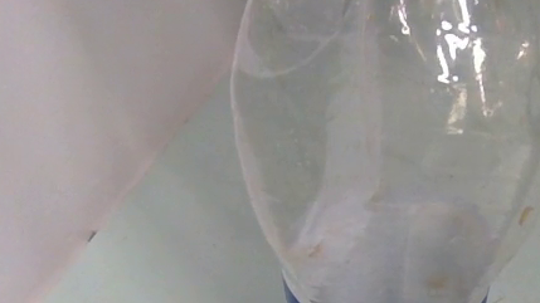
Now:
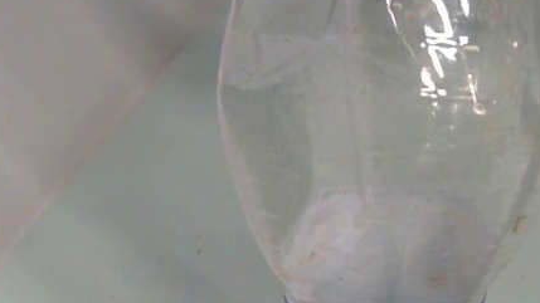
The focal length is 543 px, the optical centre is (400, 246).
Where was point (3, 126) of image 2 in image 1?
[120, 80]
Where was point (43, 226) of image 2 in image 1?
[152, 177]
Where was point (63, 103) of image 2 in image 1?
[173, 59]
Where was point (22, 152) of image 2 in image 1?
[135, 106]
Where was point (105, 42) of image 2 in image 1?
out of view
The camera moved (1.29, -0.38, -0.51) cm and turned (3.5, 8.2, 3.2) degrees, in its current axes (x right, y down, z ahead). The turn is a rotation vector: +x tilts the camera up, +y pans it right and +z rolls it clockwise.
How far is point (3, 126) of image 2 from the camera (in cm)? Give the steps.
In image 1: (120, 80)
Lens distortion: too large to triangulate
Depth: about 55.2 cm
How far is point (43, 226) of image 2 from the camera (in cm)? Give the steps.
In image 1: (152, 177)
Lens distortion: small
Without the rotation = (152, 177) rotated by (-3.5, -8.2, -3.2) degrees = (50, 224)
Parallax in x = 50 - 43 = 7 px, too small to triangulate
Depth: about 57.9 cm
